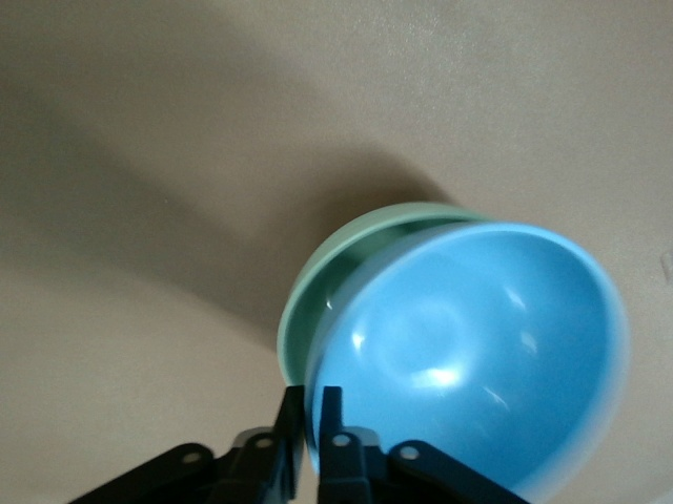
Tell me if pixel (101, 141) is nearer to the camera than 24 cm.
Yes
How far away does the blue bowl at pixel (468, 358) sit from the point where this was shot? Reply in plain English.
Along the camera's viewing axis, the blue bowl at pixel (468, 358) is 18.9 cm out.
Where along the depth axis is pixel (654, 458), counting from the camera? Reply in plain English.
The distance between the camera and pixel (654, 458) comes out to 37.5 cm.
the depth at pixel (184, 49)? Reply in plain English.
The camera is separated from pixel (184, 49) by 17.0 cm.
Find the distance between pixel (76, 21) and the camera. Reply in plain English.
The picture puts pixel (76, 21) at a depth of 16.1 cm.
